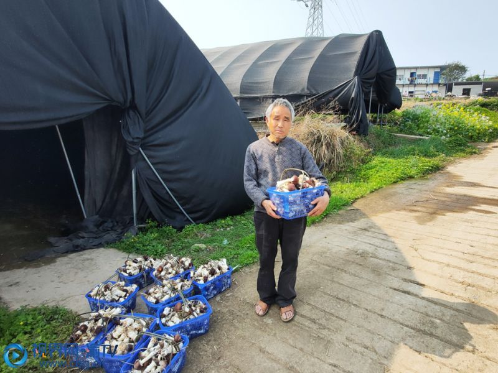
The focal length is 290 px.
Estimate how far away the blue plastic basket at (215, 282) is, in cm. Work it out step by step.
Opposite edges: (193, 288), (232, 272)
Real size ≈ 38.2 cm
Size in the image = √((232 - 193)² + (288 - 272)²) = 42 px
Distance = focal length · real size / size in the image = 290 · 38.2 / 42 = 263.8 cm
